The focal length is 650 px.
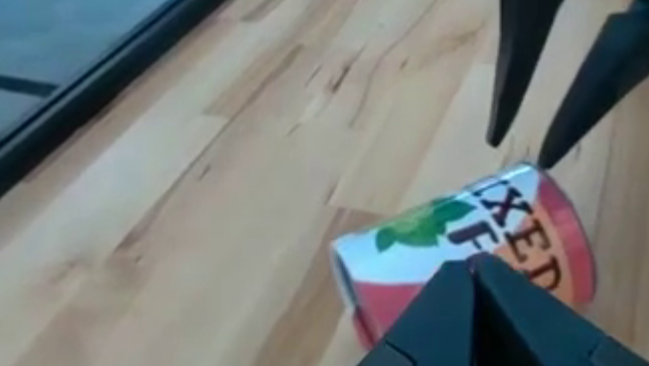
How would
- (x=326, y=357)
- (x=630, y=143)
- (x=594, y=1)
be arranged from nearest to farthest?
(x=326, y=357)
(x=630, y=143)
(x=594, y=1)

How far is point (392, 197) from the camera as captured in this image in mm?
338

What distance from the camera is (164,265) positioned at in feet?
1.09

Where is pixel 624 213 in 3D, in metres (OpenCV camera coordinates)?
(0.146, 0.015, 0.299)

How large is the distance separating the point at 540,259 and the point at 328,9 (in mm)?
338

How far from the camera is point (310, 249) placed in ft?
1.05

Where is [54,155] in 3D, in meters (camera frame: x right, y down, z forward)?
(-0.163, -0.017, 0.418)

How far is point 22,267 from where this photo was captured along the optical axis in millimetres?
348

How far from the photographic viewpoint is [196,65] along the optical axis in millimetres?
475

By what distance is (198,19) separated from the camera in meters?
0.52

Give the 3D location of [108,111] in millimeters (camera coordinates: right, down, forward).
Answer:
(-140, -48, 447)

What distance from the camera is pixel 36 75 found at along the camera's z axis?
234.7 centimetres

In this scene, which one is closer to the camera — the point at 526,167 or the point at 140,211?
the point at 526,167

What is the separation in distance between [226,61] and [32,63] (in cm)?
218.9

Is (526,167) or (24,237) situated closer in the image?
(526,167)

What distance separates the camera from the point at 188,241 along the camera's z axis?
1.116 feet

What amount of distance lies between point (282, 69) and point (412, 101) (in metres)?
0.10

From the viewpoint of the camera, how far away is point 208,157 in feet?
1.28

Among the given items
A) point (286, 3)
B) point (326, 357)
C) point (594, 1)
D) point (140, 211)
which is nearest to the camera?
point (326, 357)

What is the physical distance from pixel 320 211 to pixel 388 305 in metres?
0.13

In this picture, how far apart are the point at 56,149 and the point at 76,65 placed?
2081 mm

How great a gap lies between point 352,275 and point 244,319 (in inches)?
3.58

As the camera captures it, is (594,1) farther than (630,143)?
Yes
